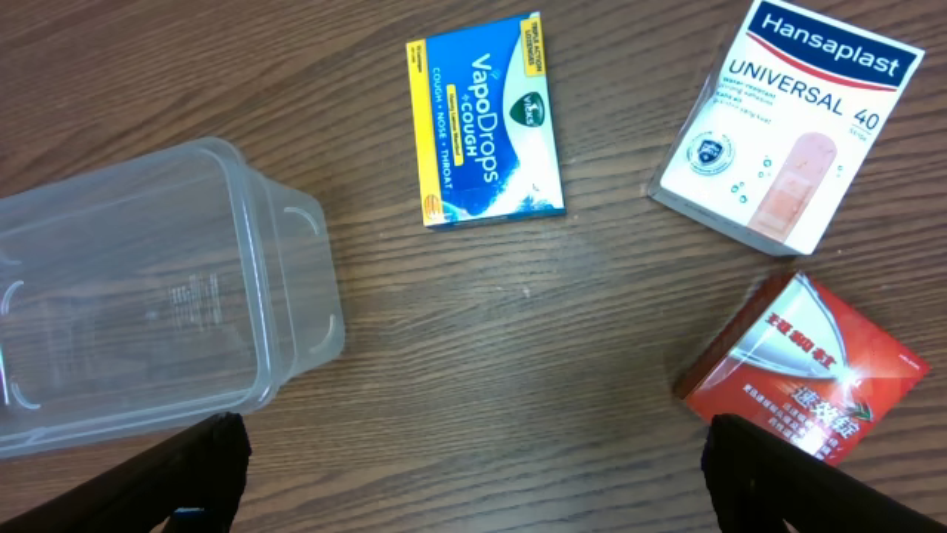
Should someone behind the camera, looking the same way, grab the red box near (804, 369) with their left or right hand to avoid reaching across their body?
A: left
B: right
B
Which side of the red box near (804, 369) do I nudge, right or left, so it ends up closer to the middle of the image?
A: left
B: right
B
